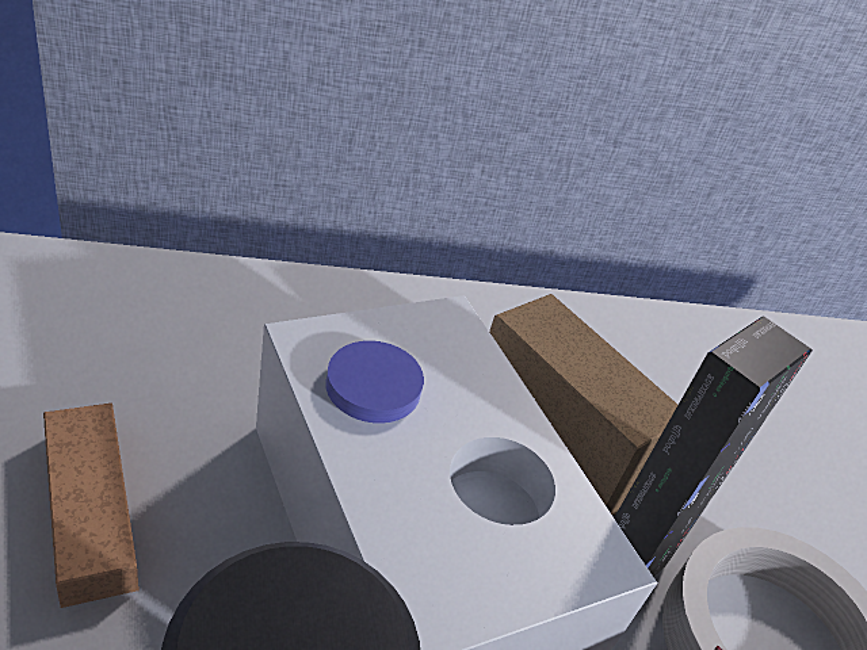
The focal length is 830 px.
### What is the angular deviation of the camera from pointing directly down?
About 50 degrees

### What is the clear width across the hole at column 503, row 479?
About 43 mm

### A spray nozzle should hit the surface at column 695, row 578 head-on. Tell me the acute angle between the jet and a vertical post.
About 0 degrees

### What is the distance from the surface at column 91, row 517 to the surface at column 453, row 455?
About 150 mm

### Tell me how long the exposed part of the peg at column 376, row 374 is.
About 8 mm

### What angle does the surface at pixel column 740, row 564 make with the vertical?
About 0 degrees

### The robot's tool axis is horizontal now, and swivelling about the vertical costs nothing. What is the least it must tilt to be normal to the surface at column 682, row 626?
About 1 degree

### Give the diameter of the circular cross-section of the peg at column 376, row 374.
About 41 mm

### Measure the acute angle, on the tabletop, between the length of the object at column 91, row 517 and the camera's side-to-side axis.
About 68 degrees

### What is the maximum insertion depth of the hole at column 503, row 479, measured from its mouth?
About 23 mm

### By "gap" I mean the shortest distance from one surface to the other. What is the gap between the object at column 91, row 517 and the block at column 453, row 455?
About 65 mm

